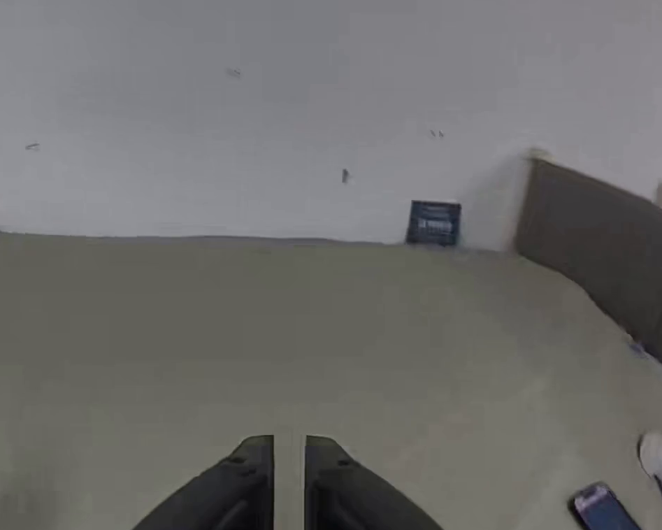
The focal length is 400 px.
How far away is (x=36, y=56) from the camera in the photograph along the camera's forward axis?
33.32 inches

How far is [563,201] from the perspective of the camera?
99.4 centimetres

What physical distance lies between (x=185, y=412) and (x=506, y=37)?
4.335 ft

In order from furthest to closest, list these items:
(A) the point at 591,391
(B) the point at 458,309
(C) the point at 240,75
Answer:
(C) the point at 240,75 → (B) the point at 458,309 → (A) the point at 591,391

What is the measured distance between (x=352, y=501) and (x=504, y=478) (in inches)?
18.28

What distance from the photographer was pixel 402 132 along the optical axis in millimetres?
1137

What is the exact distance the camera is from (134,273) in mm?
828

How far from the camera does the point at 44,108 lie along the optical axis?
916mm

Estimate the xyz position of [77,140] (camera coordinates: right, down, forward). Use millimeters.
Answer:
(-741, -373, 978)

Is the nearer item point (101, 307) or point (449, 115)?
point (101, 307)

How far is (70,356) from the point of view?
0.526 metres

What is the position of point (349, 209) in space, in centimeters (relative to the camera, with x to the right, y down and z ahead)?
(5.7, -17.0, 120.7)

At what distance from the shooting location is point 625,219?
0.759 m

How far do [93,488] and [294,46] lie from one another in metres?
1.087

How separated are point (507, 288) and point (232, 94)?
2.895ft

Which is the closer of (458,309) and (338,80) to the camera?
(458,309)

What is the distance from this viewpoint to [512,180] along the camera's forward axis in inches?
49.45

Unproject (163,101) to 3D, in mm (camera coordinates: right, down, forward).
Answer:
(-463, -462, 987)

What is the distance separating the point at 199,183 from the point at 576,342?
3.394 ft

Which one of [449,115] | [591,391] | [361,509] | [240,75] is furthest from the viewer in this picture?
[449,115]

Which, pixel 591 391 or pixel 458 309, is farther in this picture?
pixel 458 309

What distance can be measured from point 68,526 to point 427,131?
1229 mm

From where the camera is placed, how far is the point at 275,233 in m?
1.193
